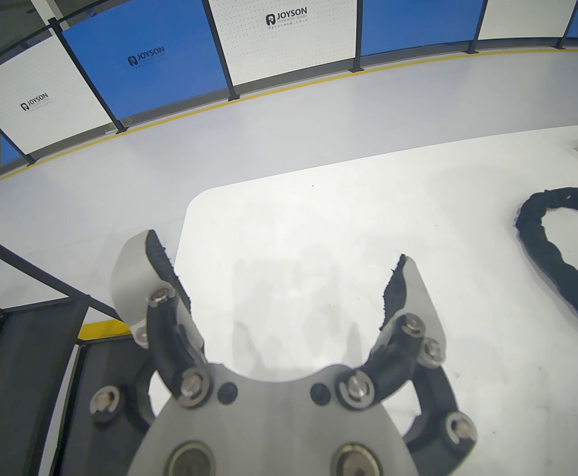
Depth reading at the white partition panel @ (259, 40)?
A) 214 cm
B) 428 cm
A

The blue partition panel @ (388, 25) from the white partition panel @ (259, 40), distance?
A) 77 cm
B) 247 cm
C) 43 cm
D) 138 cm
D

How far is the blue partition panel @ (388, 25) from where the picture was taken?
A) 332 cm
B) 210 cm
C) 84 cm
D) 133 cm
B

